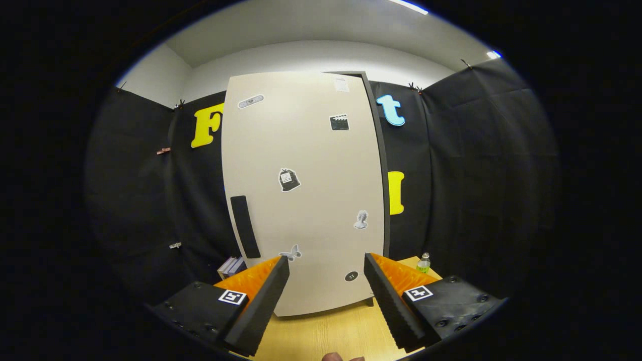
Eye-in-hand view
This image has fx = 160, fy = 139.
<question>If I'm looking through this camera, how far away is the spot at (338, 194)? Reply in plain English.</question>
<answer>32.8cm or so.</answer>
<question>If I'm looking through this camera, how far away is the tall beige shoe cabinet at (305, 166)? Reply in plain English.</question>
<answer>31.0cm or so.</answer>
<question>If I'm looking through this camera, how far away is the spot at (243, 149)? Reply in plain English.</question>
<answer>27.5cm or so.</answer>
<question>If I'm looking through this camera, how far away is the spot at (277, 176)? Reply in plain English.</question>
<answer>29.4cm or so.</answer>
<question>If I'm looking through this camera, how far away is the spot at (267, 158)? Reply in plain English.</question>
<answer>28.9cm or so.</answer>
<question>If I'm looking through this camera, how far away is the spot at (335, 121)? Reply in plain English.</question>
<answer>33.0cm or so.</answer>
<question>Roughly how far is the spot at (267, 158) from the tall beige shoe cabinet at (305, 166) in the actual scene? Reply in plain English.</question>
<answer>Approximately 7.4cm.</answer>
